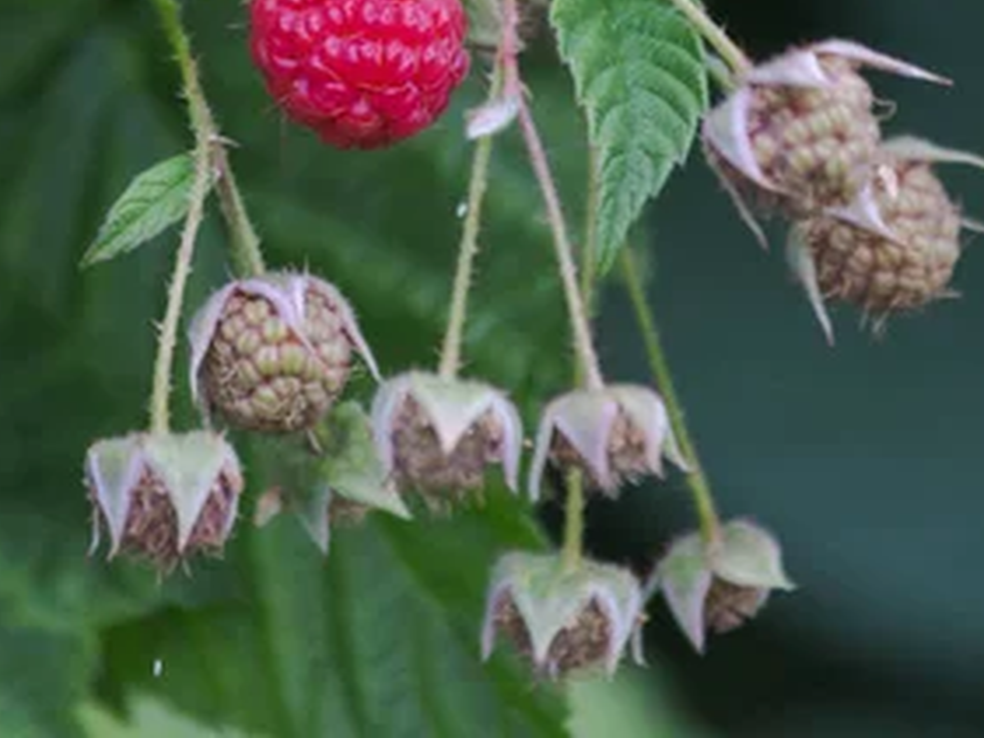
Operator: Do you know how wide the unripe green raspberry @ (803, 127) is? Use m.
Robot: Roughly 0.012 meters.
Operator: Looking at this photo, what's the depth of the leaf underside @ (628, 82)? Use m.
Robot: Roughly 0.282 meters.
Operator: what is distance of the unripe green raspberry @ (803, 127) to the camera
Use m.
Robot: Roughly 0.278 meters.
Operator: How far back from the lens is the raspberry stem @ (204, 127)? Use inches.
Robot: Roughly 11.5 inches.
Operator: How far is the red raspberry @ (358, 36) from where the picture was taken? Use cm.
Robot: Roughly 28.7 centimeters.
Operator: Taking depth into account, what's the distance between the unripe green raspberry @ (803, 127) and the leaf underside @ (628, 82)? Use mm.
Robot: Roughly 14 millimeters.
